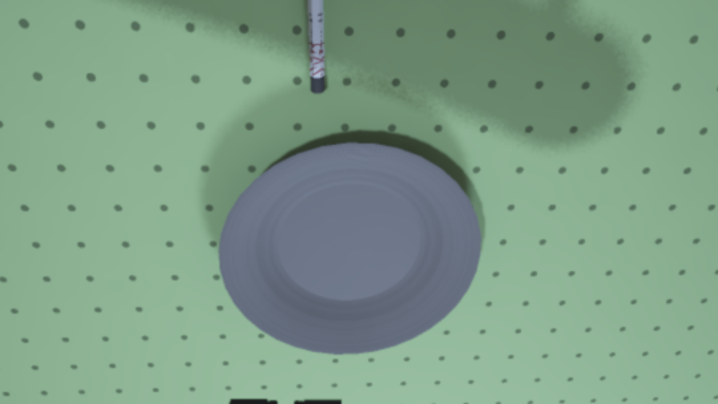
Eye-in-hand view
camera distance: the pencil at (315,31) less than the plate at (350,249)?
yes
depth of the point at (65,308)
About 43.0 centimeters.
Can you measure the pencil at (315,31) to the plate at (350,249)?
Somewhere around 16.2 centimeters.
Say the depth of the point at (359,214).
Depth: 40.3 centimeters.
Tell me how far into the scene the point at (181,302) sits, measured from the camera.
About 43.6 centimeters.
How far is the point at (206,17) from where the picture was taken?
That's 32.8 centimeters.
